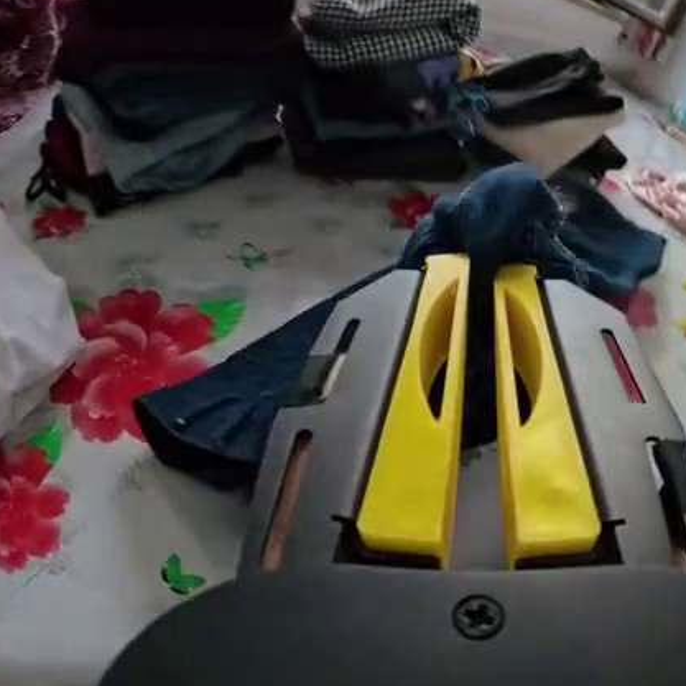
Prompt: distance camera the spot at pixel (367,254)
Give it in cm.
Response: Depth: 72.6 centimeters.

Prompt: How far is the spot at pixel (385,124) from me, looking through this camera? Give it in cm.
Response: That's 76.2 centimeters.

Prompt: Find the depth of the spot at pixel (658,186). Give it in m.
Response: 1.116 meters from the camera.

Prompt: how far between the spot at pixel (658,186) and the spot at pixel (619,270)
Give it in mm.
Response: Roughly 619 millimeters.

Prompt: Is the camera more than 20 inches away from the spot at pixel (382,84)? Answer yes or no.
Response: Yes.

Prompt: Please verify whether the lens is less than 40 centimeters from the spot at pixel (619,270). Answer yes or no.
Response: No.

